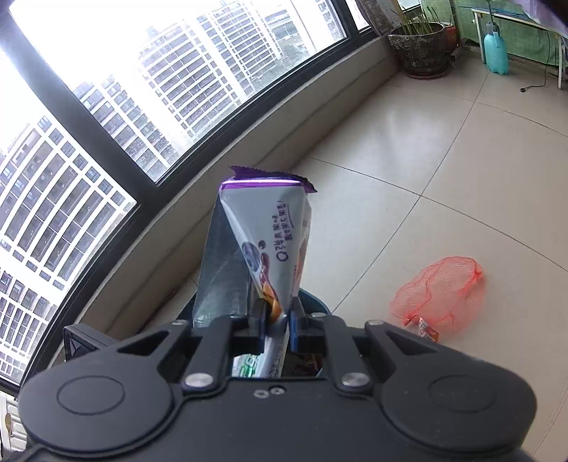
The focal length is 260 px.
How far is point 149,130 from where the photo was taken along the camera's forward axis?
682mm

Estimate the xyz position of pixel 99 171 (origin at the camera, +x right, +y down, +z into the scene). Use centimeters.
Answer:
(-53.4, -21.0, 63.0)

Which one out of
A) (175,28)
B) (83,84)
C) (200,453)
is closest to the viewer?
(200,453)

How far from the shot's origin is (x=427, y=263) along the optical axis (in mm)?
530

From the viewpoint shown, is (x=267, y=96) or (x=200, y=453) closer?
(x=200, y=453)

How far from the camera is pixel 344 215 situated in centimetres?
71.4

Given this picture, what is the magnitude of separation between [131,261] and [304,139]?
0.74m

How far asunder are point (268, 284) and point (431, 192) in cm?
66.6

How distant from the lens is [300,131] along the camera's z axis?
35.65 inches

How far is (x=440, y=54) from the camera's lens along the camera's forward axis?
32.44 inches

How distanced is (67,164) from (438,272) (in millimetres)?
1013

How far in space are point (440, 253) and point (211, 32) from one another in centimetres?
92.7

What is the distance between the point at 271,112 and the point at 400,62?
831 millimetres

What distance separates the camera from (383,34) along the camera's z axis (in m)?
0.92

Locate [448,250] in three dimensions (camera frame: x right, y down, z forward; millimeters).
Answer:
(396, 18, 520)

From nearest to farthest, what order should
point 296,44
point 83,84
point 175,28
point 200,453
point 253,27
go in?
point 200,453
point 83,84
point 175,28
point 253,27
point 296,44

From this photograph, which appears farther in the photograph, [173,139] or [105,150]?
[173,139]

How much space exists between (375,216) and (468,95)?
0.77 metres

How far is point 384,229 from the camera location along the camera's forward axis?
63.1 centimetres

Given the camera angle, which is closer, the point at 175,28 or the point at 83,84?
the point at 83,84

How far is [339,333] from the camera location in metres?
0.09

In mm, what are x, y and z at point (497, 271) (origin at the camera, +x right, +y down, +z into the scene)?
(486, 65, 432)

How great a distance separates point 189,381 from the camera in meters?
0.06
